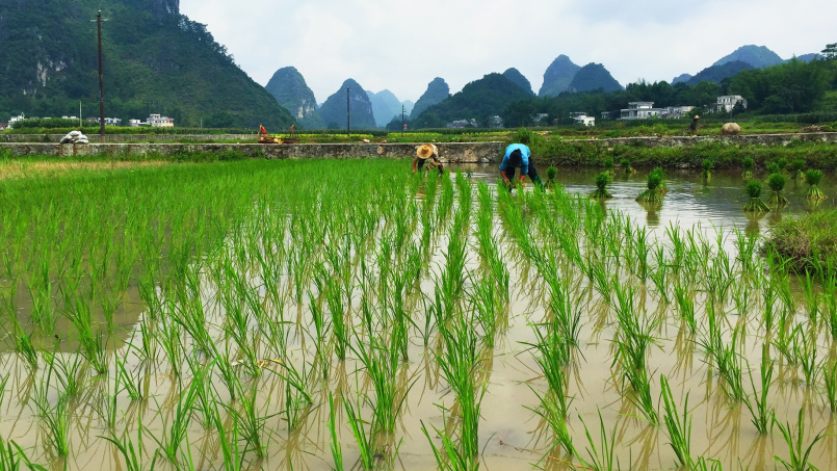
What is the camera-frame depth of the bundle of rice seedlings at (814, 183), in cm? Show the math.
Edge pixels: (815, 169), (816, 200)
Real size across the line of sight ≈ 39.3 cm
Size in the image = √((816 − 815)² + (200 − 169)²) = 31 px
Focal length ≈ 580 px
Distance from the camera = focal length × real size ÷ size in the image = 580 × 39.3 ÷ 31 = 735.3 cm
